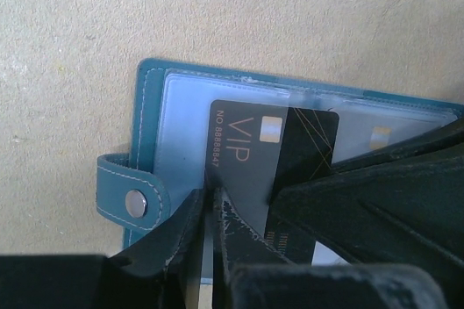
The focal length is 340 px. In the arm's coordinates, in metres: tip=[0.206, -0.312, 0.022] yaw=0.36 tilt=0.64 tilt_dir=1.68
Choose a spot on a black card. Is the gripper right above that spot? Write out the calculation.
Black card: at (265, 148)
Where the gripper would land: (206, 188)
Gap right in the image ≈ 0.025 m
Gap up in the image ≈ 0.019 m
Image right, in the arm's axes = (cos(yaw), sin(yaw)) = (cos(0.36), sin(0.36)) = (0.936, 0.352)
Image up, in the arm's axes = (-sin(yaw), cos(yaw)) = (-0.352, 0.936)
Move = gap right × image right + gap up × image up = 0.025 × (0.936, 0.352) + 0.019 × (-0.352, 0.936) = (0.017, 0.027) m
Goal = tip + move = (0.206, -0.312) + (0.017, 0.027) = (0.223, -0.285) m
Distance to move = √(0.017² + 0.027²) = 0.032 m
Lined up (within 0.02 m)? 0.032 ≥ 0.02, so no
